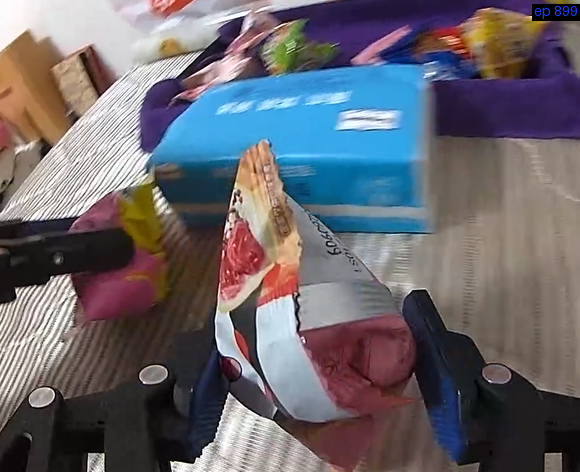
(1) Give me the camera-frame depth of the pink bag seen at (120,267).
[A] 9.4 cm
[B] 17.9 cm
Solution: [B] 17.9 cm
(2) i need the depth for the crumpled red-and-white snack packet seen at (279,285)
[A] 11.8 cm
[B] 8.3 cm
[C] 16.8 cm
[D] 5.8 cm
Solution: [B] 8.3 cm
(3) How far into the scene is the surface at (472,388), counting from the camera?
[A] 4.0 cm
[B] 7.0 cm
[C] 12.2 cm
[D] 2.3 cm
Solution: [B] 7.0 cm
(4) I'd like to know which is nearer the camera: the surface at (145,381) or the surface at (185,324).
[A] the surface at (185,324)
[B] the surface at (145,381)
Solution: [B] the surface at (145,381)
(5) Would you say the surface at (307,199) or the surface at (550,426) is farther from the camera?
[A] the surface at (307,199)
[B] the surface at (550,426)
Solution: [A] the surface at (307,199)
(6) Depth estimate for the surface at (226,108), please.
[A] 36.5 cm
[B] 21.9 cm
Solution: [B] 21.9 cm
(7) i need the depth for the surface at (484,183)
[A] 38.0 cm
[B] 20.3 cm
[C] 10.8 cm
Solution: [B] 20.3 cm
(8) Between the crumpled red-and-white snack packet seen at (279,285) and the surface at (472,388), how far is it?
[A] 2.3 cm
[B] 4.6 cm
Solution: [B] 4.6 cm
